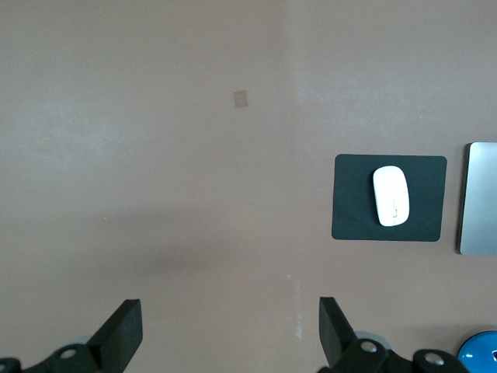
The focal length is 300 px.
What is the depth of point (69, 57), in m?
0.552
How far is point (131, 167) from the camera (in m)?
0.574
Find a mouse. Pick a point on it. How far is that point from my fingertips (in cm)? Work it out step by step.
Where the fingertips would meet: pixel (232, 303), depth: about 16.4 cm
Mouse: pixel (389, 178), depth: about 54.3 cm
Forward = object depth - fingertip depth = 54.3 - 16.4 = 37.9 cm
Right of the fingertips: about 26.1 cm
Down from the fingertips: about -8.3 cm
Distance = sqrt(forward^2 + right^2 + down^2) = sqrt(37.9^2 + 26.1^2 + (-8.3)^2) = 46.8 cm
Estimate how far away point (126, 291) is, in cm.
60.5
